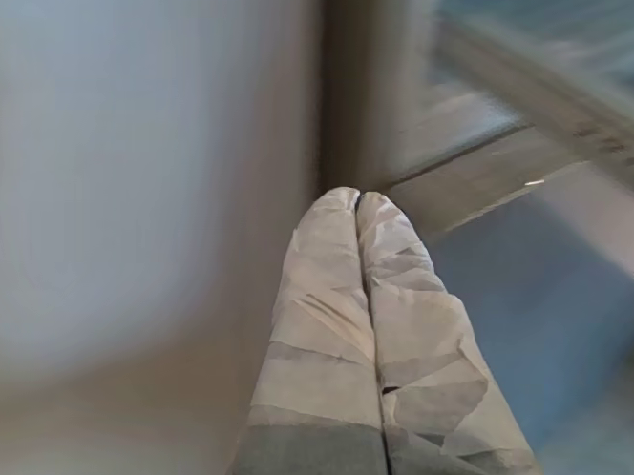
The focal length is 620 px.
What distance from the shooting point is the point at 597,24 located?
1.924 feet

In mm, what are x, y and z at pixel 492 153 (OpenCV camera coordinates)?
(144, -70, 527)

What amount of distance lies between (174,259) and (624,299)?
2.341ft

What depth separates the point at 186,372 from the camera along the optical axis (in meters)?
0.535

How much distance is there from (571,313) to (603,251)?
0.111 meters

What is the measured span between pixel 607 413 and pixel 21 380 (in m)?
1.164

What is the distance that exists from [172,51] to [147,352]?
0.811 ft

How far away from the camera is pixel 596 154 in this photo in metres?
0.398

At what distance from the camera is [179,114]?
0.369 meters

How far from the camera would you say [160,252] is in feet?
1.408

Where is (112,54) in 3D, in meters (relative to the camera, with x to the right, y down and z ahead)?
(-0.107, -0.095, 0.323)

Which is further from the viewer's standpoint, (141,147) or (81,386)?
(81,386)

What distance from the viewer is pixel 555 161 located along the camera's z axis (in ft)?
1.723

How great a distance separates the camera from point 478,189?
49.3 cm

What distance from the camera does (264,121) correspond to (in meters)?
0.412

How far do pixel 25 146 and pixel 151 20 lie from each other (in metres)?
0.094

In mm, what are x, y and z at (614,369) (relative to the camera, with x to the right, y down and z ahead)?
(549, 246, 1172)

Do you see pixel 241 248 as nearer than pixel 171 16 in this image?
No

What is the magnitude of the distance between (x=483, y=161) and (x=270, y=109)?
0.655 feet

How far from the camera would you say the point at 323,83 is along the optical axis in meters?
0.463

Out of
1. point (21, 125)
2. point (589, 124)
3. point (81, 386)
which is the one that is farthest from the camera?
point (81, 386)

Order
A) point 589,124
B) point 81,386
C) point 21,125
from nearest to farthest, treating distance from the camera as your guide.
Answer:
point 21,125, point 589,124, point 81,386

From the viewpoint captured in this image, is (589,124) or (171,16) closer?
(171,16)
